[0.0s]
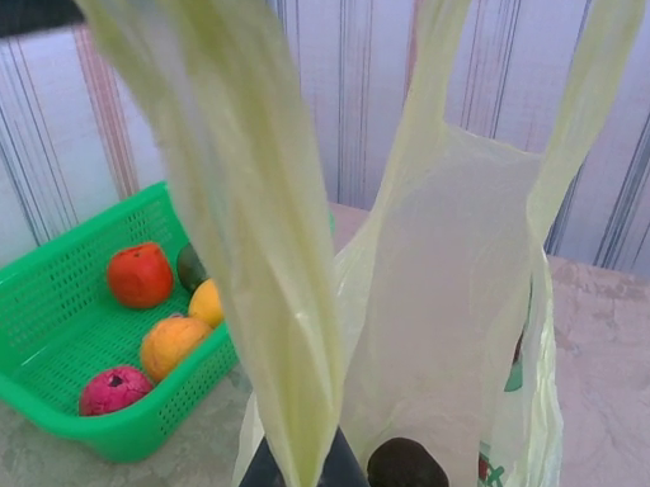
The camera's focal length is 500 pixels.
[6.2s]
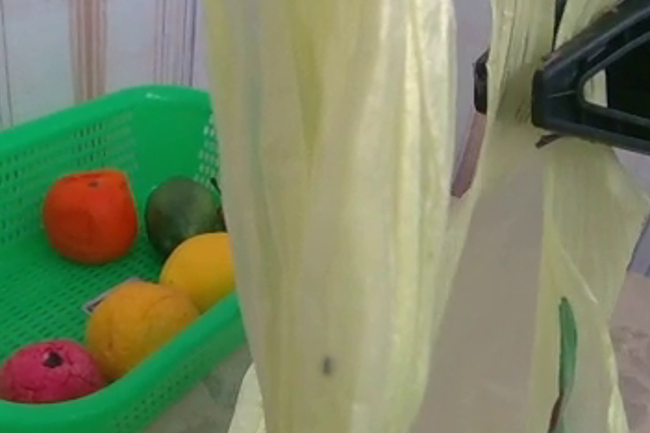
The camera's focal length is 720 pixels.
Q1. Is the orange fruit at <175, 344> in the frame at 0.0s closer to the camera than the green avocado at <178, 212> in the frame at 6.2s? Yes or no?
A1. yes

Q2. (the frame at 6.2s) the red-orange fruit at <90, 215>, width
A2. 0.070 m

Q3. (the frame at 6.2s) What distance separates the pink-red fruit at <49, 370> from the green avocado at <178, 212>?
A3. 0.199 m

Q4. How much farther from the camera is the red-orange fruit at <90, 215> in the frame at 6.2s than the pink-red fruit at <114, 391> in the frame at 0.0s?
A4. 0.143 m

